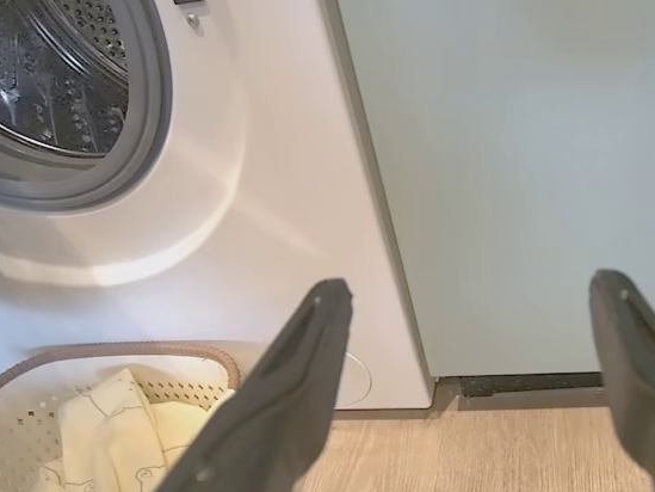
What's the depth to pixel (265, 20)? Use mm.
Somewhere near 410 mm.

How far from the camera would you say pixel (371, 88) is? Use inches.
Estimated at 16.6 in.

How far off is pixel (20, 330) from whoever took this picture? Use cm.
Close to 71.6 cm.

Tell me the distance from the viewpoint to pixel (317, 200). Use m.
Its depth is about 0.497 m.

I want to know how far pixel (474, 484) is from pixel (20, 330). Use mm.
About 508 mm apart.

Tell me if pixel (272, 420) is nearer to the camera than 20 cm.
Yep

